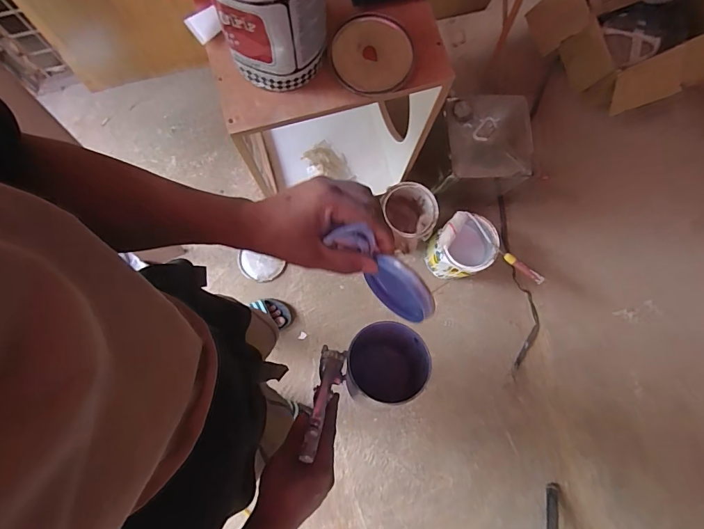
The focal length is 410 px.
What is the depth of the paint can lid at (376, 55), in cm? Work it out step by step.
Edges: (330, 54), (413, 54)
Actual size ≈ 14.7 cm
Size in the image = 413 - 330 = 83 px
Depth = focal length * actual size / size in the image = 410 * 14.7 / 83 = 72.6 cm
